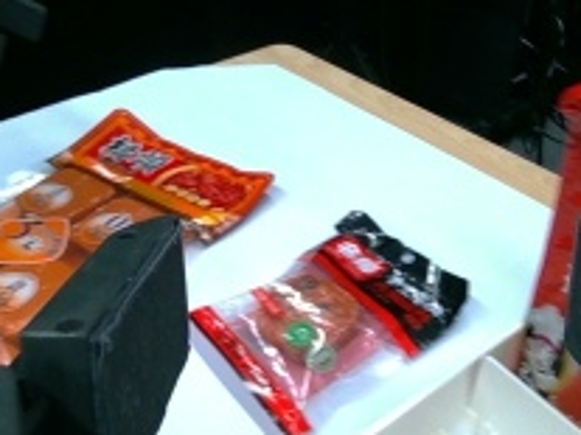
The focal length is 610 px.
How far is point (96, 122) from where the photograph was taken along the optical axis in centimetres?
60.5

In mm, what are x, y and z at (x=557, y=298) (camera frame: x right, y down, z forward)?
(127, 39, 283)

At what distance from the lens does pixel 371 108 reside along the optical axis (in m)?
0.642

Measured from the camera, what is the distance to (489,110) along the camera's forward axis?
1754mm

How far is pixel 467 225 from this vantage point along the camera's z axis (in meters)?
0.465

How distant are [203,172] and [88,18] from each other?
0.907 metres

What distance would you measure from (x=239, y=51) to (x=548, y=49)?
3.085ft

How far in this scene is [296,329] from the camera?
1.189ft

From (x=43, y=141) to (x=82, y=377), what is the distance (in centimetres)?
55.8

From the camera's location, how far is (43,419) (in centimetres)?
6.6

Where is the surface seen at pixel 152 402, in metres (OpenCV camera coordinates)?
(-0.018, 0.025, 0.083)

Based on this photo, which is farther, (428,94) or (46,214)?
(428,94)

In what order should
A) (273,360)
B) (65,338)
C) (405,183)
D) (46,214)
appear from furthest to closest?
(405,183) → (46,214) → (273,360) → (65,338)

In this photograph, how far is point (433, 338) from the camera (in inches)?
14.64

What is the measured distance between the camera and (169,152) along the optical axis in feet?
1.794

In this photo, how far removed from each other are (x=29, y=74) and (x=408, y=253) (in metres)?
1.054

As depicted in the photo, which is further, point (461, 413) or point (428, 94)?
point (428, 94)
